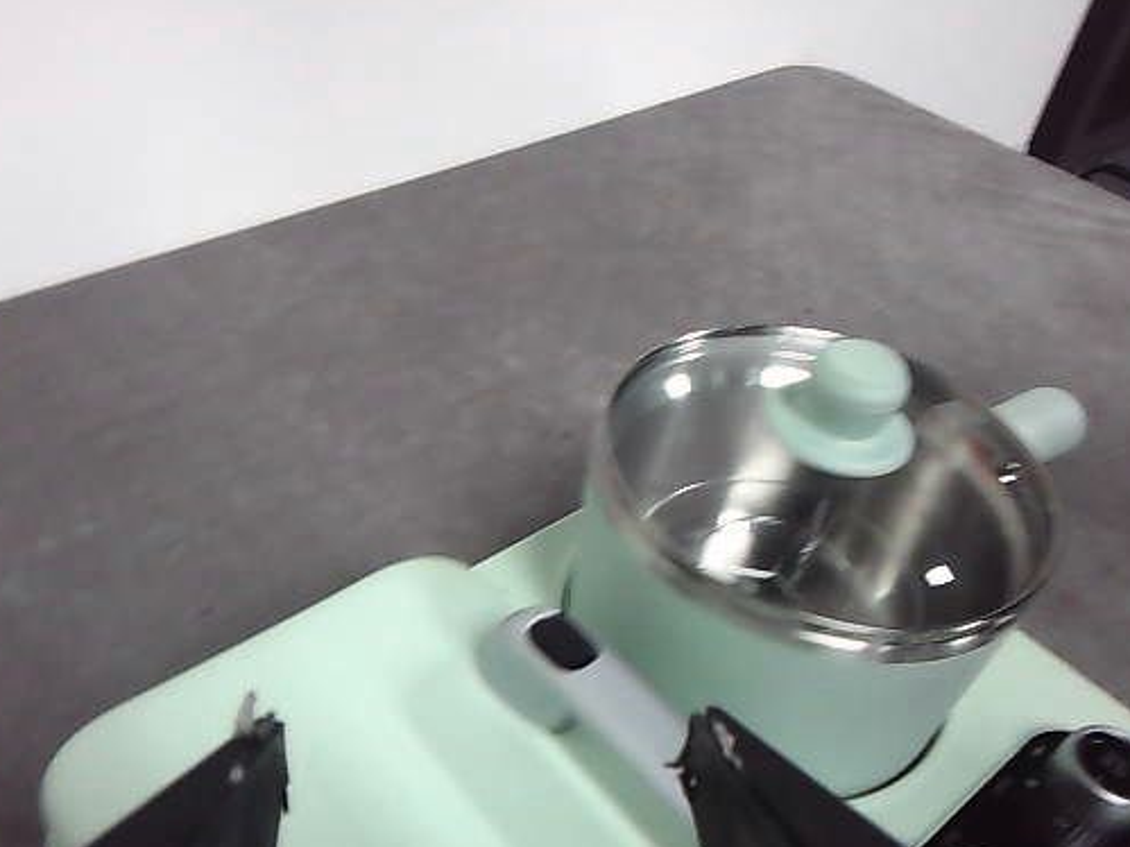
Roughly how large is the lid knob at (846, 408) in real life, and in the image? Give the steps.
Actual size ≈ 4.4 cm
Edges: (766, 414), (901, 404)
Size in pixels = √((901 − 766)² + (414 − 404)²) = 135 px
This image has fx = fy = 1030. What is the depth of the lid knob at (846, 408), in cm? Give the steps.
Distance = focal length × actual size ÷ size in pixels = 1030 × 4.4 ÷ 135 = 33.6 cm
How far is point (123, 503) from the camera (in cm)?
51.8
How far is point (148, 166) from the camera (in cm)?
64.4
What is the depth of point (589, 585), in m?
0.365
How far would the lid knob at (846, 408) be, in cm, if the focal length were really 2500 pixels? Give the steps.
Distance = focal length × actual size ÷ size in pixels = 2500 × 4.4 ÷ 135 = 81.5 cm
